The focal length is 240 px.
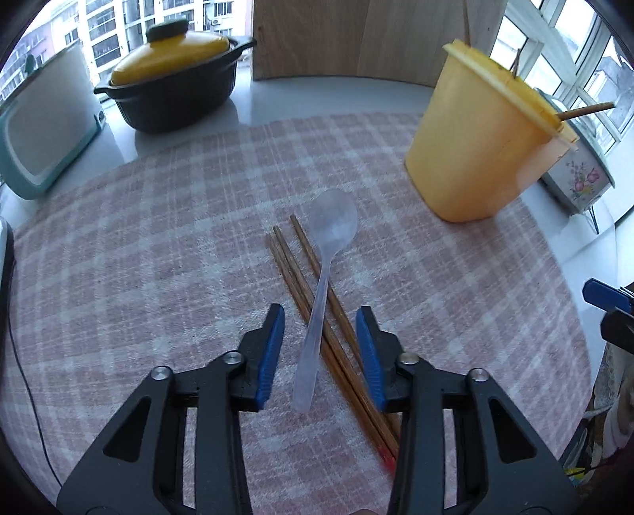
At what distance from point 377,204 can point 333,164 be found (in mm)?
55

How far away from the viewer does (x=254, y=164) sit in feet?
0.654

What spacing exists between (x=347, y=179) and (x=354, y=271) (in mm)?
86

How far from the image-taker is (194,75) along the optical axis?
0.162 meters

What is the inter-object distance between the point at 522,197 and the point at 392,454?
1.204 feet

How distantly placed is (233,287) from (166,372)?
0.283ft

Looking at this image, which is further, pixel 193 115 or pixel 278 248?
pixel 193 115

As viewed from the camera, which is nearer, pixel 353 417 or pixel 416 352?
pixel 353 417

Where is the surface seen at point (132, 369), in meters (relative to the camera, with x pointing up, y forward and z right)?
(-0.078, 0.111, -0.122)

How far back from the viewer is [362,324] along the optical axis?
101 mm

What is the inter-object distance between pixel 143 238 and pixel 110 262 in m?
0.036

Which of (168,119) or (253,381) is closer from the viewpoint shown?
(253,381)

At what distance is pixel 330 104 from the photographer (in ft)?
0.890

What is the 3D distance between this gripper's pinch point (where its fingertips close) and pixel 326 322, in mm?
21

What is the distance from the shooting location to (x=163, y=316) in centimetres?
13.2

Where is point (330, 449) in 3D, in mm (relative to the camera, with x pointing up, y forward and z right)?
(-120, 111, 8)

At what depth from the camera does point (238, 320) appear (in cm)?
14.1

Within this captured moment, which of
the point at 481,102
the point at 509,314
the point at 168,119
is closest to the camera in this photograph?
the point at 481,102

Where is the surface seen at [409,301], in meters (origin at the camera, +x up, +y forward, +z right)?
(-0.036, 0.164, 0.066)

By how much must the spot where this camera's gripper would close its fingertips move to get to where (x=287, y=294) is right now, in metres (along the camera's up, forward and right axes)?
(0.007, 0.023, -0.019)

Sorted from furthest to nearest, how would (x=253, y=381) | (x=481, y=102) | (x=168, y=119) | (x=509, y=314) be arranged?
(x=168, y=119), (x=509, y=314), (x=481, y=102), (x=253, y=381)

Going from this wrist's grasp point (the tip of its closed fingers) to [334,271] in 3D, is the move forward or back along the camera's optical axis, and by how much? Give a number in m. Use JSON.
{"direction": "forward", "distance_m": 0.035}

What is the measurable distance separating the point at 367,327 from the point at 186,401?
7.7cm

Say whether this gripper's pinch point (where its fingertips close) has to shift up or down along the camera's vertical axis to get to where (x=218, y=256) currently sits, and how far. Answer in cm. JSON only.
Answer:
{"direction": "up", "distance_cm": 3.1}

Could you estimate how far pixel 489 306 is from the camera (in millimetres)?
172

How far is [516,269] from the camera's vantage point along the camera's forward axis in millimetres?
197

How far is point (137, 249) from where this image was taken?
0.148 metres
